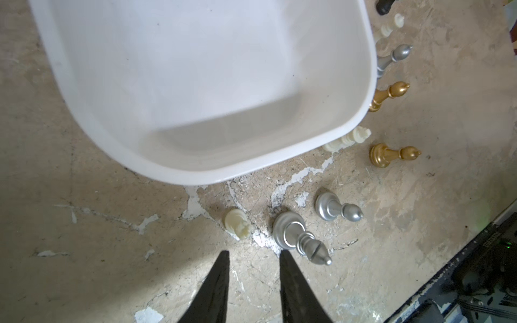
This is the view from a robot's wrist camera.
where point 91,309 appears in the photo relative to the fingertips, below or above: below
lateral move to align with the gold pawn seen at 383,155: 13.4 centimetres to the right
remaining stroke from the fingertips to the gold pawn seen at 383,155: 10.9 centimetres
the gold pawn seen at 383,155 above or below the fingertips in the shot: above
